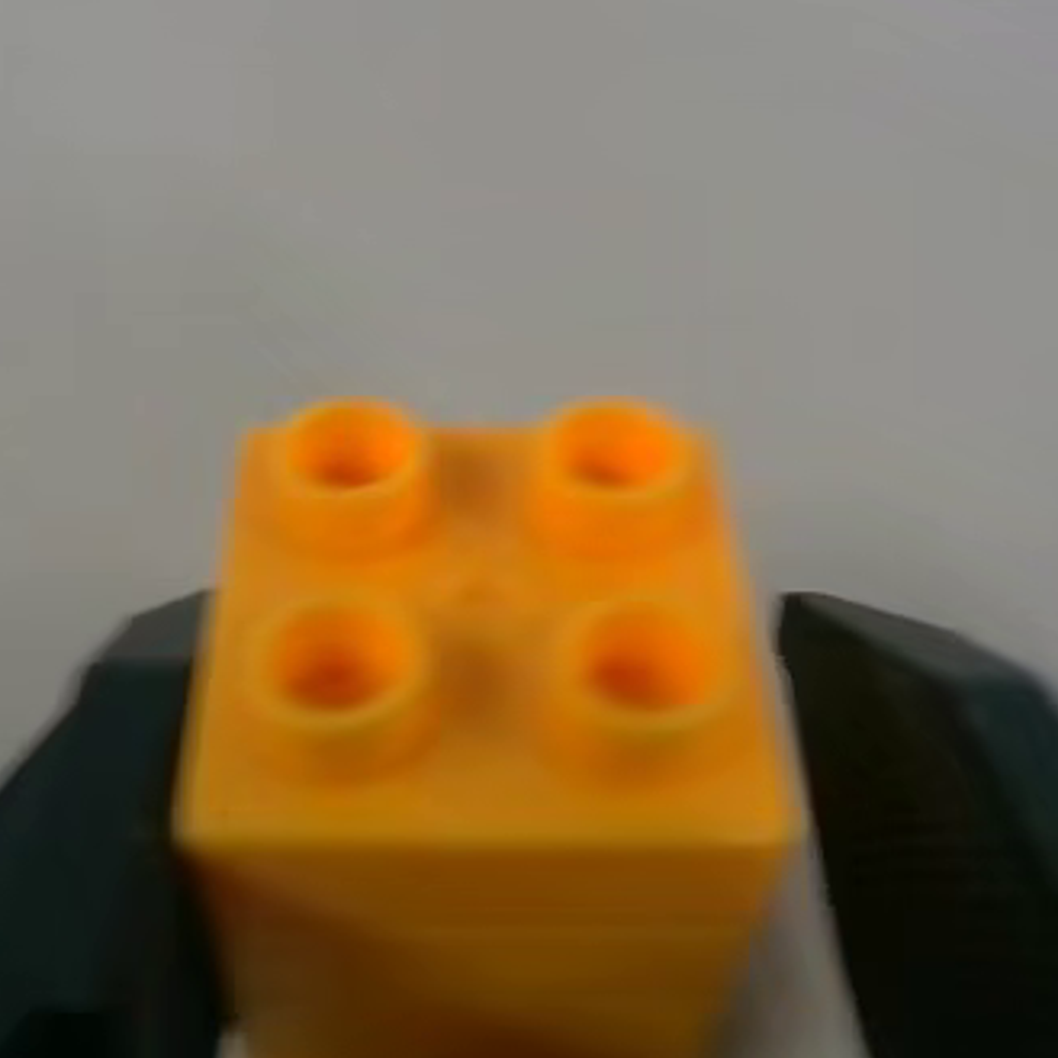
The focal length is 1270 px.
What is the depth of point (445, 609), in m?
0.078
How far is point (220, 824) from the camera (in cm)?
6.8
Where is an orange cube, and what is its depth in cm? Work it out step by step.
Location: (487, 792)
Edges: (184, 750), (786, 750)
Size in the image = 786 - 184 = 602 px
Physical size ≈ 3.4 cm
Depth = focal length × physical size / size in the image = 1270 × 3.4 / 602 = 7.2 cm
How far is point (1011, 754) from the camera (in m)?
0.071
